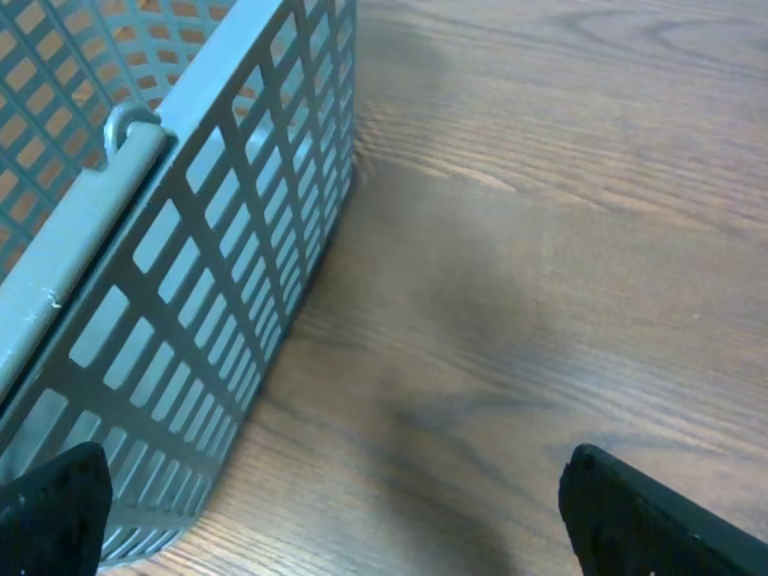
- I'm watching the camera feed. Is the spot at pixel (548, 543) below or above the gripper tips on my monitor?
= below
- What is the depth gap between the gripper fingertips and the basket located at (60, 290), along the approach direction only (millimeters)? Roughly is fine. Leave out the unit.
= 35
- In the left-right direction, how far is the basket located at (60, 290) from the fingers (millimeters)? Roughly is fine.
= left 61
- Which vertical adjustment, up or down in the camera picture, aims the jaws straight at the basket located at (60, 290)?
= up
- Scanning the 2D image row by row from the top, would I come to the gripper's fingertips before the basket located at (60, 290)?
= no
